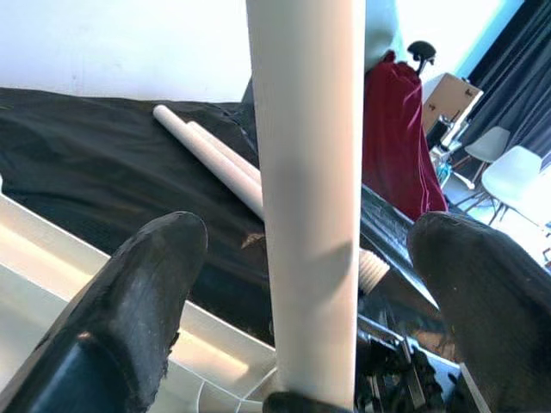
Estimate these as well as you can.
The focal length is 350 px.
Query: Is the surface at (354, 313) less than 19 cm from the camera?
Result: yes
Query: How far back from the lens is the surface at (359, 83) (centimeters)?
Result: 9.8 cm
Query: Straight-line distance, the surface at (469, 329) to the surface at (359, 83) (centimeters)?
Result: 6.8 cm
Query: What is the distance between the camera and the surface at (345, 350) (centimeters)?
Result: 13.3 cm
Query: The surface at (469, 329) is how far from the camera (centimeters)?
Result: 7.5 cm
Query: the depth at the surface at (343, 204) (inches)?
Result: 4.1 in
